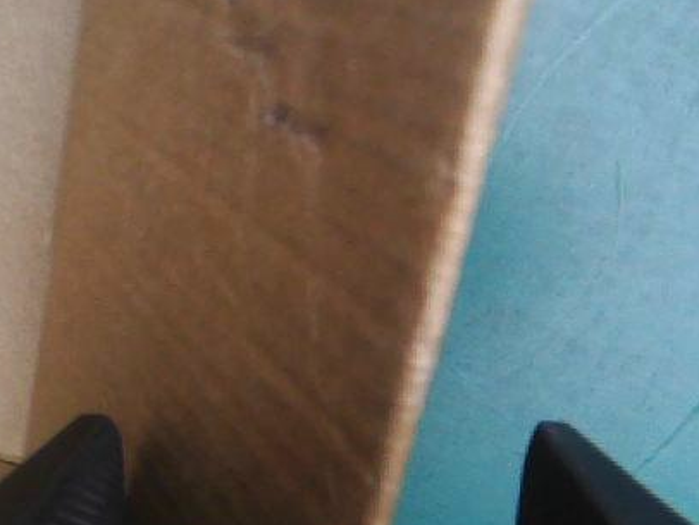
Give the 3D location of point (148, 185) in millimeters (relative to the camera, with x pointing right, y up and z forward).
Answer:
(-31, 12, 132)

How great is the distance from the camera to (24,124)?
0.171m

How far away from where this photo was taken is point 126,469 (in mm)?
136

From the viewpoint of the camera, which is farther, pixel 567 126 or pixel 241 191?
pixel 567 126

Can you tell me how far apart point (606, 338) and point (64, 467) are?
123 millimetres

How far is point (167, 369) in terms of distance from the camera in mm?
125

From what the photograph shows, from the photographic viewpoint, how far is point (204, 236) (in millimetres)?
116

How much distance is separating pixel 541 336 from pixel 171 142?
9.6 centimetres

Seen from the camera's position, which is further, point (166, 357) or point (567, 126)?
point (567, 126)

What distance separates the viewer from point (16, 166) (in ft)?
0.569

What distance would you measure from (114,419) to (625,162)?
11.1cm

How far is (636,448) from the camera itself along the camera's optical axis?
19.1cm

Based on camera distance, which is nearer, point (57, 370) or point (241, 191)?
point (241, 191)

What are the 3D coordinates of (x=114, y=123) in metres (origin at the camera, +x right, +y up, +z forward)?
(-0.040, 0.024, 0.144)

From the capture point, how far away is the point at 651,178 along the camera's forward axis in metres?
0.176

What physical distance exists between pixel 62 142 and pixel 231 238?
7.8cm

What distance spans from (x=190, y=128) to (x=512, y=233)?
8.2cm

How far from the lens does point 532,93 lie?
171 millimetres

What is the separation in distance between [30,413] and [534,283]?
0.370ft

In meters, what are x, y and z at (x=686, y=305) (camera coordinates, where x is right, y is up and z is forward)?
(0.070, -0.009, 0.182)

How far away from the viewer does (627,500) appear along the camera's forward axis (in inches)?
3.85
